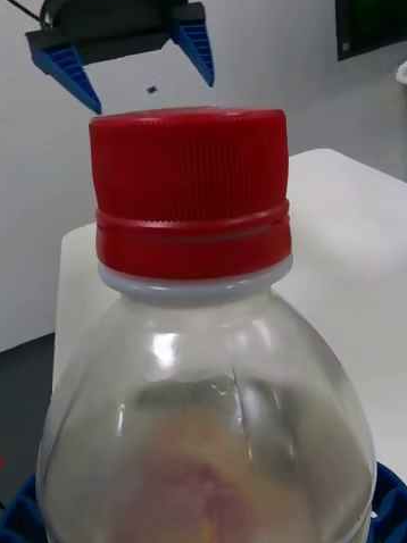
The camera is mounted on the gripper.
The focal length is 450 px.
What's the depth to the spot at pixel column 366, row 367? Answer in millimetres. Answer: 429 mm
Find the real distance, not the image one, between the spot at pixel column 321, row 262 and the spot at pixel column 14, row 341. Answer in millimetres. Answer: 1719 mm
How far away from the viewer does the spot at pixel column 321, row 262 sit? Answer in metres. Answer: 0.61 m
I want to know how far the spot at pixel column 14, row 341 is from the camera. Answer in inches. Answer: 78 in
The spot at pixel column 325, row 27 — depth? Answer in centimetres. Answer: 178 cm
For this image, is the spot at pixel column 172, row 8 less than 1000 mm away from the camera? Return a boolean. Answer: true
